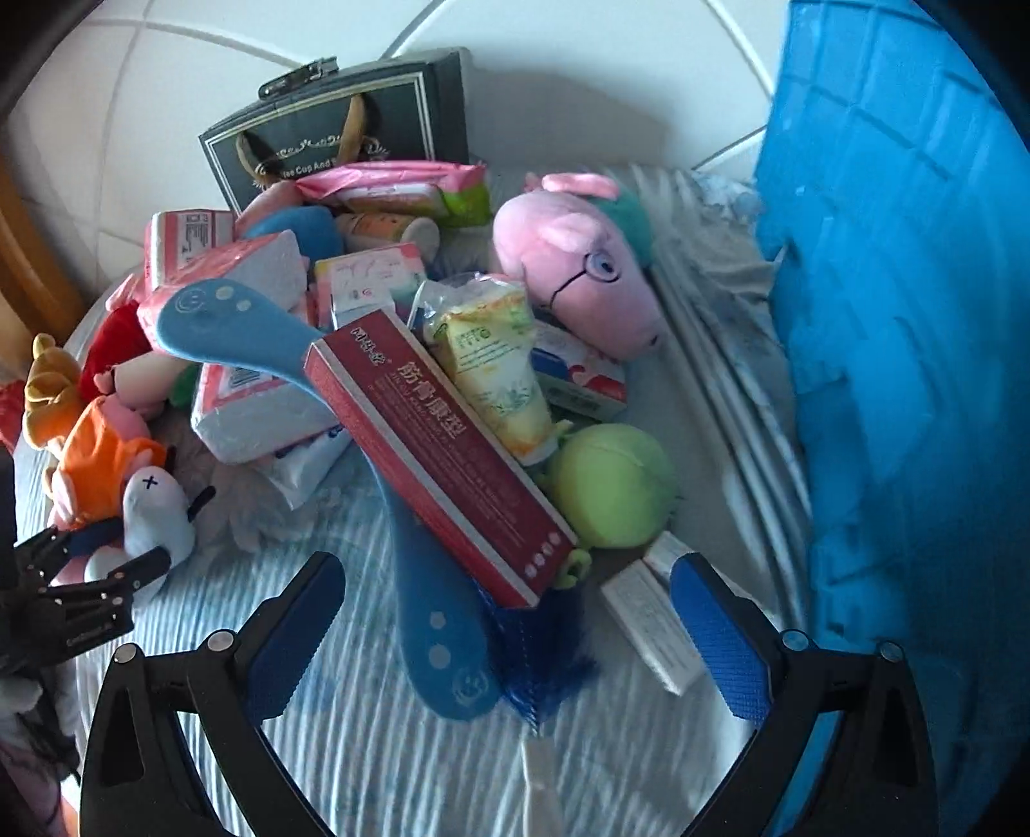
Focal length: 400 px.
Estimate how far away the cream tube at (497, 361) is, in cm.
16.9
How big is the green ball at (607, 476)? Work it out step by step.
Physical size ≈ 6.5 cm
Edges: (575, 431), (653, 539)
Size in pixels = √((653 - 575)² + (539 - 431)²) = 133 px
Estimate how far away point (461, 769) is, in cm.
15.2
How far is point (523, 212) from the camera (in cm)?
20.8
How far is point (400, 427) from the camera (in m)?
0.151
